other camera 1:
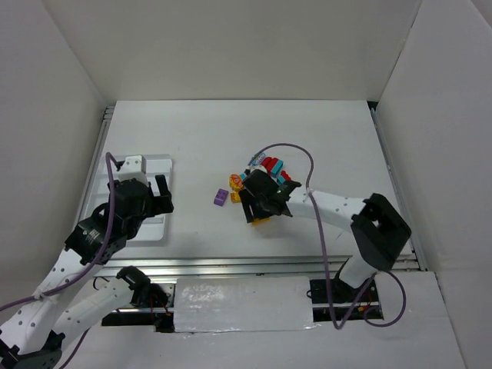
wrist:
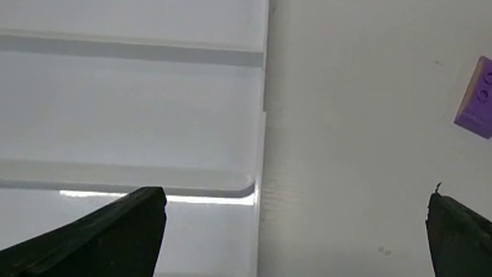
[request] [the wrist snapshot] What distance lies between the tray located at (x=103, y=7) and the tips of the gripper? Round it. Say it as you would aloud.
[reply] Twelve inches.
